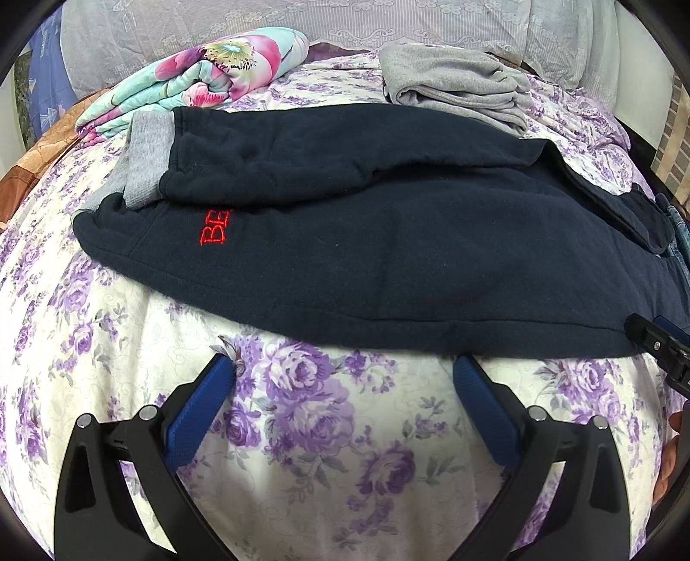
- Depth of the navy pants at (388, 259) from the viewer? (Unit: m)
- That's 0.120 meters.
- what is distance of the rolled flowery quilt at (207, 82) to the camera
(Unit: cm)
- I'd say 26.0 centimeters.
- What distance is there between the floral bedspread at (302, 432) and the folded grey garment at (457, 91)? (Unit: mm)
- Roughly 421 millimeters in a straight line.
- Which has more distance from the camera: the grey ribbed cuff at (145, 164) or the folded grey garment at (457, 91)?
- The folded grey garment, by depth.
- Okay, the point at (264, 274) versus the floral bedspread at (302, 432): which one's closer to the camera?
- The floral bedspread at (302, 432) is closer.
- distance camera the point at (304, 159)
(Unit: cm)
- I'd estimate 15.3 centimeters.
